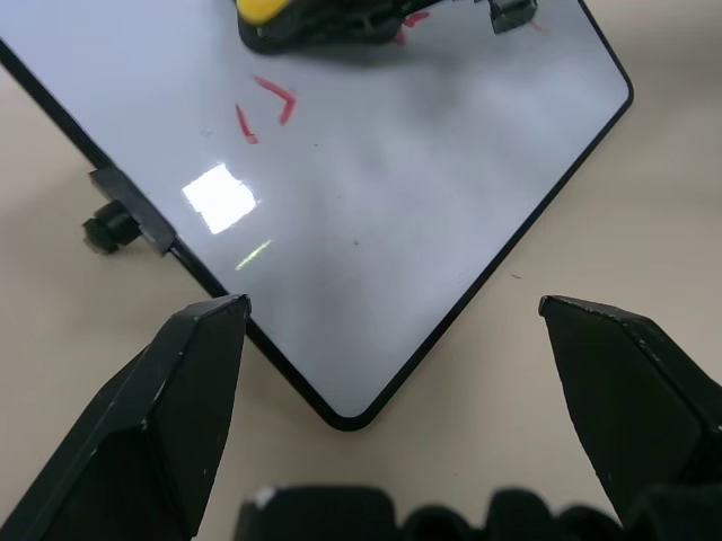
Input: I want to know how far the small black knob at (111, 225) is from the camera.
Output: 13.1 cm
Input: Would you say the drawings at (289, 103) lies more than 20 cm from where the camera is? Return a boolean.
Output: False
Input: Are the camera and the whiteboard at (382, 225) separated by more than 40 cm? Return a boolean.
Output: False
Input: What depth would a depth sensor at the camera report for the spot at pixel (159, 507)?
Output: 6.5 cm
